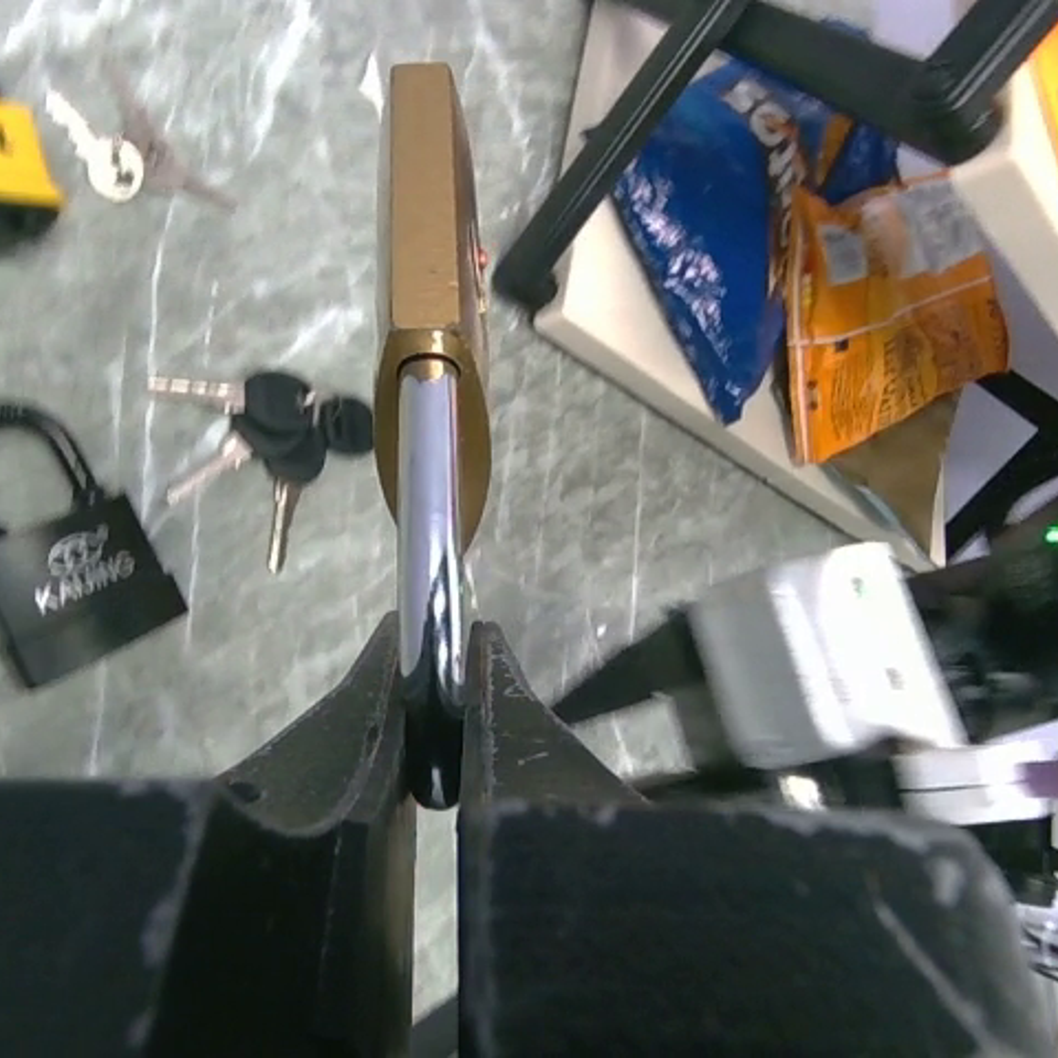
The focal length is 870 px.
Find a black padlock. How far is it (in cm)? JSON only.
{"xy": [73, 585], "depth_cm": 27.1}
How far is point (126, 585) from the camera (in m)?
0.282
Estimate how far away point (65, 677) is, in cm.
29.2
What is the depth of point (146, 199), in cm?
32.3
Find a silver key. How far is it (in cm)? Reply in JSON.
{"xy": [234, 452], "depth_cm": 33.6}
